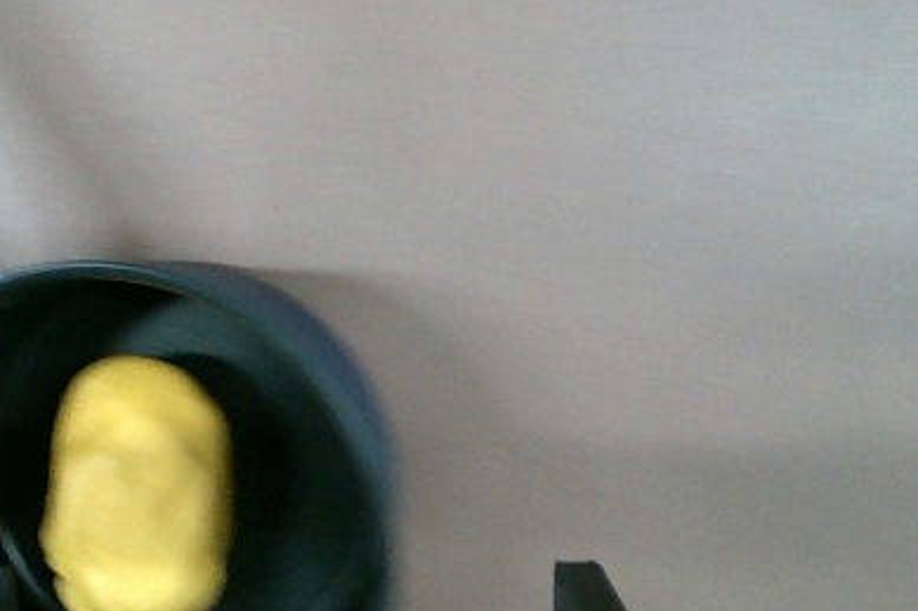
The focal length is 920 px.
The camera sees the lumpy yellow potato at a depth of 279 millimetres.
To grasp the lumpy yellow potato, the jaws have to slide left.
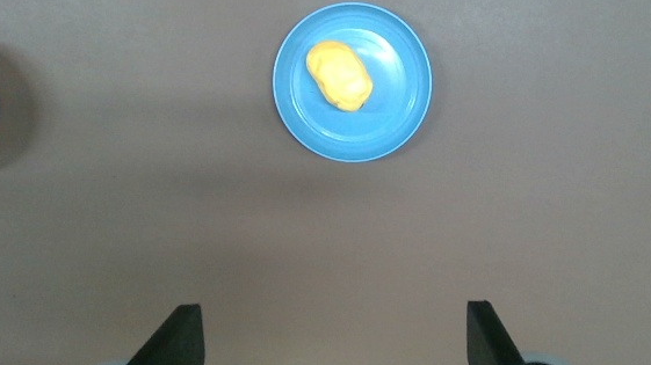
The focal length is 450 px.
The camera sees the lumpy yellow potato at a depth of 516 millimetres.
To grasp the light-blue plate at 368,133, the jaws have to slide right.
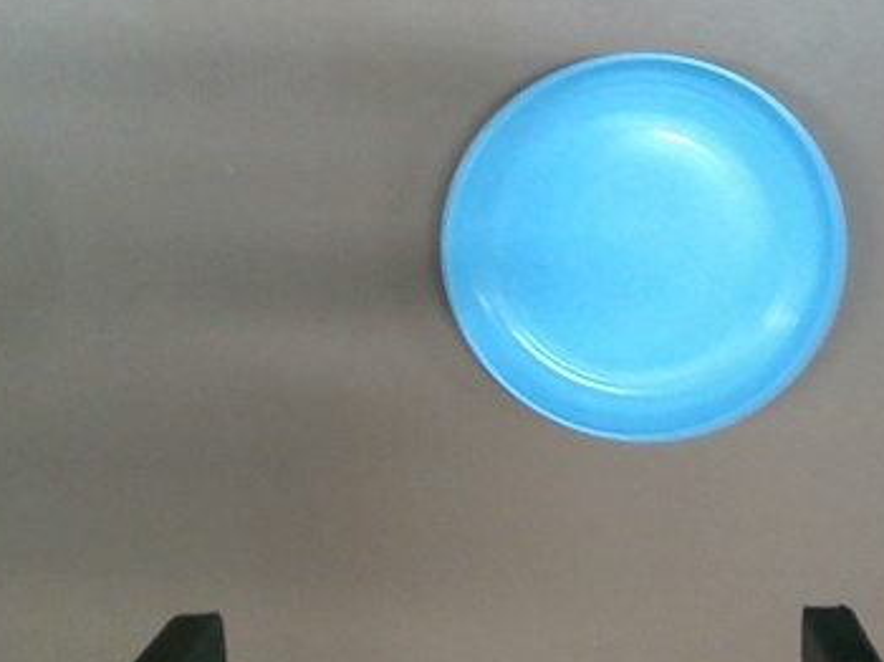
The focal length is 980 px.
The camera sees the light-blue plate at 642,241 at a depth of 490 millimetres.
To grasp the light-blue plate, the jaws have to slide right.
